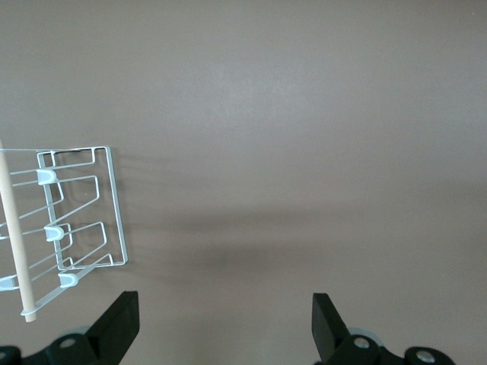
> Sideways, where's the light wooden dowel compared to the fingertips?
Left: 0.292 metres.
> Estimate depth: the light wooden dowel.
Roughly 0.390 metres.
